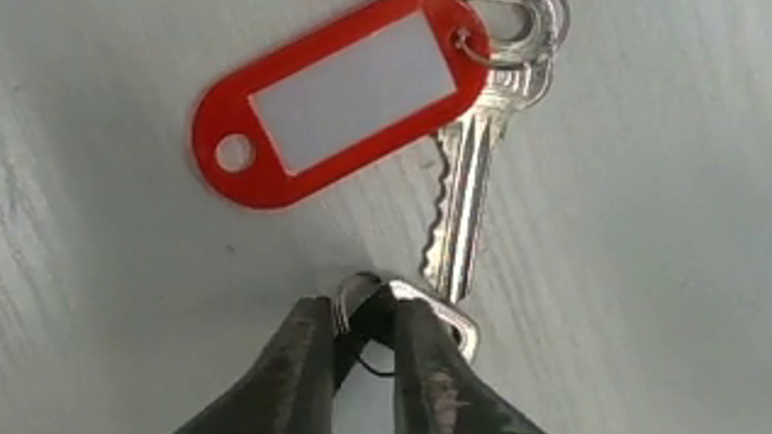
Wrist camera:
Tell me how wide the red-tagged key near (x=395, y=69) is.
2.2 centimeters

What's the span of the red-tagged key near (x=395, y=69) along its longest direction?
4.8 centimeters

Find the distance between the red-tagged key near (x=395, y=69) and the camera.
14.6 centimeters

